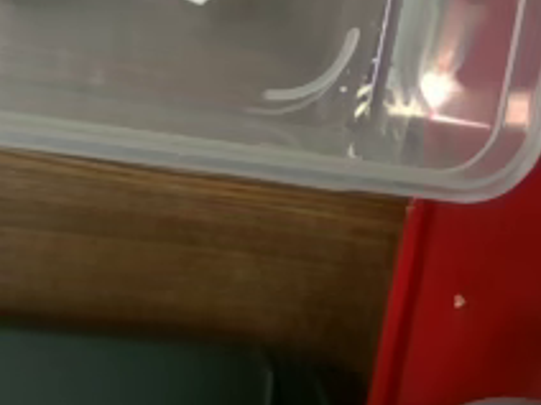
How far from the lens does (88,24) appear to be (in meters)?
0.259

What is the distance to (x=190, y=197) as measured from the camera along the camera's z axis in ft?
0.898

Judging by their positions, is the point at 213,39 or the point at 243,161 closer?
the point at 243,161

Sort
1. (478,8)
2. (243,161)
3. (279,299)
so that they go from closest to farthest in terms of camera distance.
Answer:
1. (243,161)
2. (478,8)
3. (279,299)

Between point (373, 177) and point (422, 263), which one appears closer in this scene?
point (373, 177)

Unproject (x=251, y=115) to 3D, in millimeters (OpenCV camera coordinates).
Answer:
(-6, -28, 269)

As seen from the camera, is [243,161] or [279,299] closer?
[243,161]

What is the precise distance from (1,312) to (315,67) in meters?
0.126

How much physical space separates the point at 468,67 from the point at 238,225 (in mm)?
99

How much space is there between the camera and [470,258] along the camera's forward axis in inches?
11.41

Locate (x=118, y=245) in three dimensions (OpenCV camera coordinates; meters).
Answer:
(-0.048, 0.014, 0.272)

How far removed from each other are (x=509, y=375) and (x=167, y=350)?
0.405 ft

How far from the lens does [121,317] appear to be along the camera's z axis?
0.901 ft

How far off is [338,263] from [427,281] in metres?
0.032

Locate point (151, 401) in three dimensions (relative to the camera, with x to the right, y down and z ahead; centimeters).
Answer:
(-3.8, 6.5, 27.6)

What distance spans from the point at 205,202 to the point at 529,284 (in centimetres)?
12.1

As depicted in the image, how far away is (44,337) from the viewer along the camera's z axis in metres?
0.267

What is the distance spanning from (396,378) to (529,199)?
0.260 feet

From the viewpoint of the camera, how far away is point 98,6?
10.18 inches

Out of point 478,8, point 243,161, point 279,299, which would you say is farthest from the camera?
point 279,299

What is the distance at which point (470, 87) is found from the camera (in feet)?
0.684

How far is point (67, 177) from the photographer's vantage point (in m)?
0.266

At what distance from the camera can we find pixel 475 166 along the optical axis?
0.183 m
